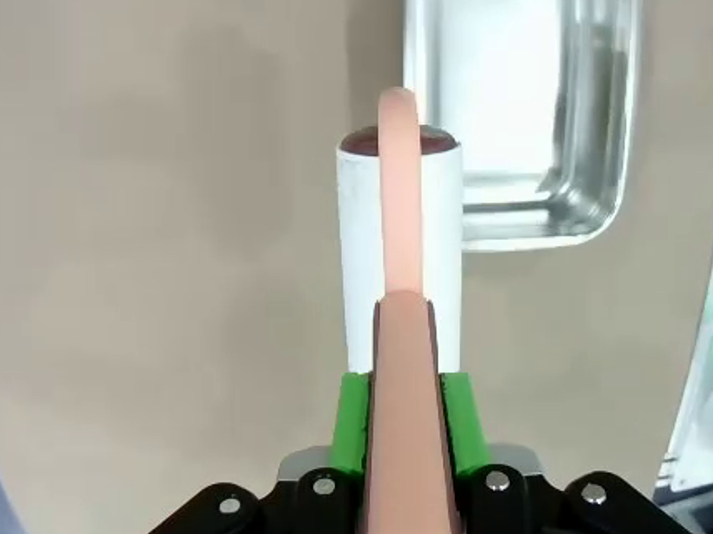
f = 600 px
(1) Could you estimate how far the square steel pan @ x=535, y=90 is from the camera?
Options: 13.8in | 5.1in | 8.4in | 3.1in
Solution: 13.8in
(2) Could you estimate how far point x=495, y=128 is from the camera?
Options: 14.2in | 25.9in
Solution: 14.2in
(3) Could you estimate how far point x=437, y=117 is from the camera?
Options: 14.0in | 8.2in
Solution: 14.0in
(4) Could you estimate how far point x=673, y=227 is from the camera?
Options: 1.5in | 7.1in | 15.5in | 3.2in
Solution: 15.5in
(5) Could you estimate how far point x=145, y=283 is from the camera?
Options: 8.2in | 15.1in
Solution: 15.1in
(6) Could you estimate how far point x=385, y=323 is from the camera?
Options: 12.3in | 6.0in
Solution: 6.0in
